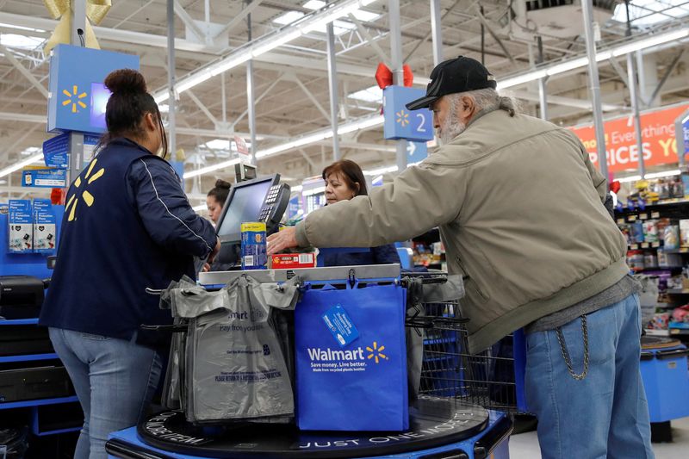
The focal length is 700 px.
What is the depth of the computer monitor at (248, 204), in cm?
302.5
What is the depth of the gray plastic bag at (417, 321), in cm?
195.2
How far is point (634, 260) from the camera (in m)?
7.527
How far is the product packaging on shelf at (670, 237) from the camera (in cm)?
703.9
